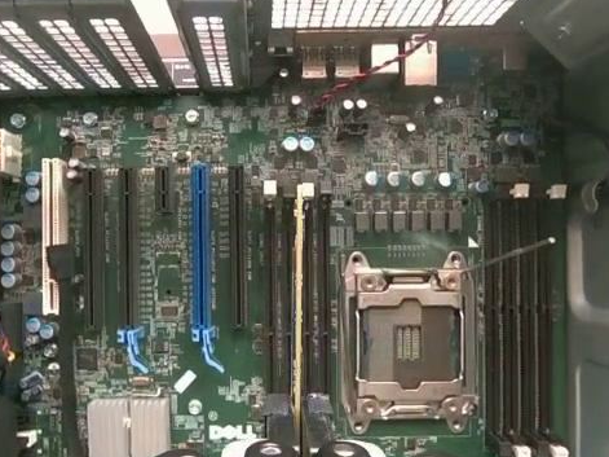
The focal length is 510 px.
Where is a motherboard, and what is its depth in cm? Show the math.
Location: (274, 241)
Endpoints: (4, 284), (562, 270)
Apparent size = √((562 − 4)² + (284 − 270)²) = 558 px
Real size ≈ 31.7 cm
Depth = focal length × real size ÷ apparent size = 510 × 31.7 ÷ 558 = 29.0 cm
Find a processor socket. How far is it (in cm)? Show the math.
Location: (409, 330)
Endpoints: (407, 269), (409, 419)
Apparent size = √((409 − 407)² + (419 − 269)²) = 150 px
Real size ≈ 8.4 cm
Depth = focal length × real size ÷ apparent size = 510 × 8.4 ÷ 150 = 28.6 cm
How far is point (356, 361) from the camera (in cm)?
28.7
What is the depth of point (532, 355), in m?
0.287
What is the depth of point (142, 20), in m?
0.200
